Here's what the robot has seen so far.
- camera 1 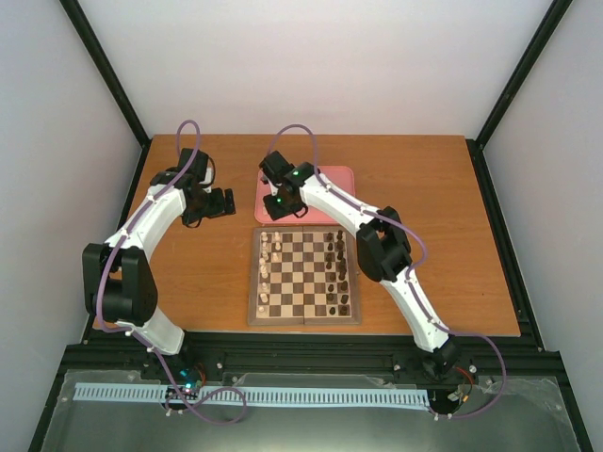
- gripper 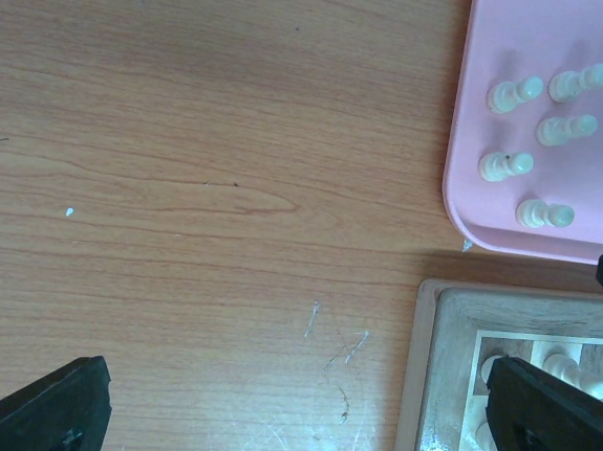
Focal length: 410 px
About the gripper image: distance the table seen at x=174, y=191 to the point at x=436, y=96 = 14.4 centimeters
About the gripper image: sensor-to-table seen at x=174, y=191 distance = 19.8 centimeters
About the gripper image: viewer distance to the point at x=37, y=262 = 18.8 centimeters
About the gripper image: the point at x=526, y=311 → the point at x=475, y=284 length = 2.7 centimeters
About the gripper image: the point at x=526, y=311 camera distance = 20.8 centimeters
